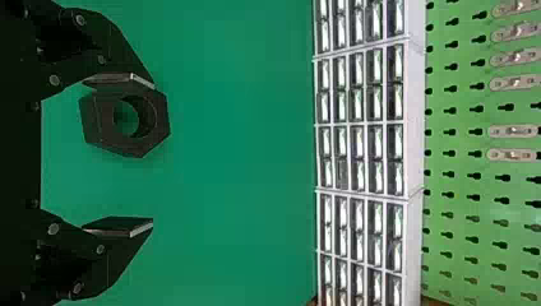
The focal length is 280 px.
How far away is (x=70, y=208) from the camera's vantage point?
31.8 cm

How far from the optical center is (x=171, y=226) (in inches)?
16.30

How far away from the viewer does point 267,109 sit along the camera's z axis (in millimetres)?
570

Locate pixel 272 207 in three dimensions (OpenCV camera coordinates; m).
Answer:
(0.001, 0.110, 0.587)

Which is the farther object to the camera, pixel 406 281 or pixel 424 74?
pixel 424 74

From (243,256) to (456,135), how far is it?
548 mm

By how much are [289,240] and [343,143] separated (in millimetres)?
260

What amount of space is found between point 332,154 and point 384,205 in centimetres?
16.5

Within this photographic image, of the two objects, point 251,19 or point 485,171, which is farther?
point 485,171

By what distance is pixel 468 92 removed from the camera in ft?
1.994

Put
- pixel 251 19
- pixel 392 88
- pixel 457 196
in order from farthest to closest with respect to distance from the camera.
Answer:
1. pixel 457 196
2. pixel 392 88
3. pixel 251 19

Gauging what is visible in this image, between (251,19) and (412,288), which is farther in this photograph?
(412,288)

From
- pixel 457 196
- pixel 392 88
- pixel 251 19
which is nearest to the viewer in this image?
pixel 251 19

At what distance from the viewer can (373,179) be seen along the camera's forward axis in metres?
0.618

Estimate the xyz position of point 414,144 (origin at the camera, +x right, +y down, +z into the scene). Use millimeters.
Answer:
(315, -24, 608)

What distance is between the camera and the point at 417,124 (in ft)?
2.057

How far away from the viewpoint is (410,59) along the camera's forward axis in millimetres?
573

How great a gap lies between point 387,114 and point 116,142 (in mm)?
503

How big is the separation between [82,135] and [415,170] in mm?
630

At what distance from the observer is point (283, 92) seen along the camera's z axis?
1.995 feet

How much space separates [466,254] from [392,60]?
0.485 m

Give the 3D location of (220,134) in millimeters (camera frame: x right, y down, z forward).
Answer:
(-90, -37, 480)

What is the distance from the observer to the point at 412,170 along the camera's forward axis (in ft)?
1.986
